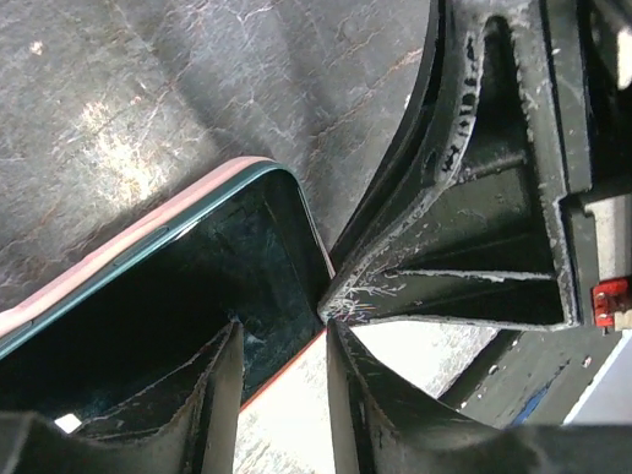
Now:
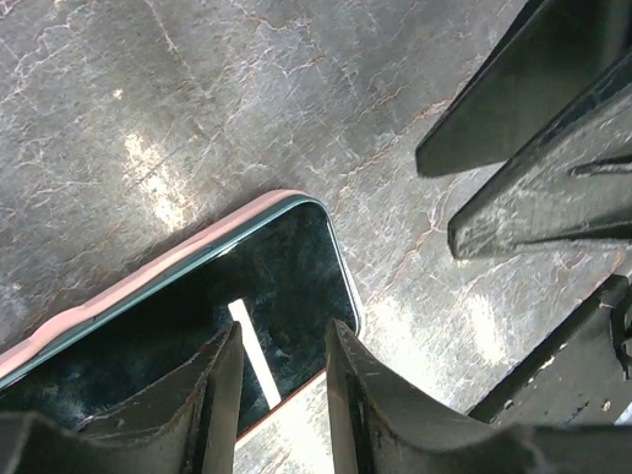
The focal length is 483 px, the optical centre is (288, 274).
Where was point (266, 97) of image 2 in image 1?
[219, 48]
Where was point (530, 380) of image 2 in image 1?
[514, 343]
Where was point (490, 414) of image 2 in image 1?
[475, 381]
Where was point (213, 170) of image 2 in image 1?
[163, 138]
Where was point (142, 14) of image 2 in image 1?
out of view
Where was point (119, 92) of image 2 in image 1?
[38, 45]
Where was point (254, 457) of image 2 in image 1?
hidden
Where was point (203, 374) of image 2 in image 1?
on the gripper
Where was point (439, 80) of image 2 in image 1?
[414, 25]
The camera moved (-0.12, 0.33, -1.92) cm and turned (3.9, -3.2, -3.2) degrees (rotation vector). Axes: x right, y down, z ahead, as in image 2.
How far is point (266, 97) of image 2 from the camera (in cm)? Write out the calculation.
Same point in image 1: (219, 48)
Lens distortion: small
Corrected for the turn = (219, 48) rotated by (-3.9, 3.2, 3.2) degrees = (259, 85)
Shift in y = 85 - 97 = -12 px
Pixels from centre = 85 - 274 = -189 px
Depth = (focal length · move down - pixels from centre · move ahead) / shift = (483 · 0.33 - (-189) · (-1.92)) / (-12) = (159.39 - 362.88) / (-12) = -203.49 / (-12) = 17.0 cm
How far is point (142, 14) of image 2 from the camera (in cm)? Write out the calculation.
Same point in image 1: out of view, so can't triangulate
Depth ≈ 14.1 cm
